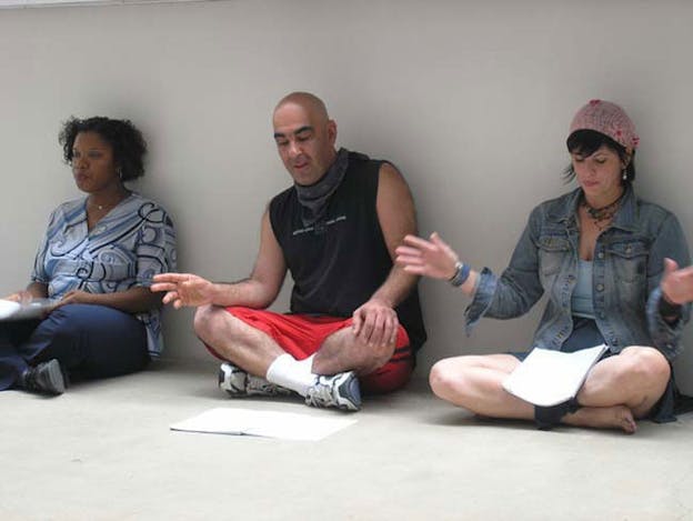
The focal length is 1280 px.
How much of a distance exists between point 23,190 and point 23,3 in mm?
853

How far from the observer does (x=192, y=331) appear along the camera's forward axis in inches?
220

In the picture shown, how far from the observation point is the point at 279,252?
505cm

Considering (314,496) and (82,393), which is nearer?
(314,496)

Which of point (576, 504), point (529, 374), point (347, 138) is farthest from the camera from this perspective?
point (347, 138)

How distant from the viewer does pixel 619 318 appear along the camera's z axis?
4.27 meters

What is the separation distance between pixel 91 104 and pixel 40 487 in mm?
2592

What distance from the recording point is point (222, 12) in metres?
5.37

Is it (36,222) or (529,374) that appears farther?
(36,222)

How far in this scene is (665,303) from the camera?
396cm

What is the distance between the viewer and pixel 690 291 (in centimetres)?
374

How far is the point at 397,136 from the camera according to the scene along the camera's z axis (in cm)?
505

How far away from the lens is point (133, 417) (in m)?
4.41

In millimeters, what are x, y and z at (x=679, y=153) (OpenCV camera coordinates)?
(1179, -378, 4531)

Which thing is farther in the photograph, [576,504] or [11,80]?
[11,80]

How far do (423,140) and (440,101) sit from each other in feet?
0.55

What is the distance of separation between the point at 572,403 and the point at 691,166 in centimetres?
104

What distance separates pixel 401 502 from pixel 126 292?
2252 millimetres

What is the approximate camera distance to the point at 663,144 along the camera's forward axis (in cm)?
455

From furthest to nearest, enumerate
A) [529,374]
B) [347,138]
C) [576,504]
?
1. [347,138]
2. [529,374]
3. [576,504]

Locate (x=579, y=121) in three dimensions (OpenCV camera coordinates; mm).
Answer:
(782, -467, 4297)

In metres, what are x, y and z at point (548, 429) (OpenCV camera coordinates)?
(0.64, 0.54, 4.09)

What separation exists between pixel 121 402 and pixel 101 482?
44.8 inches
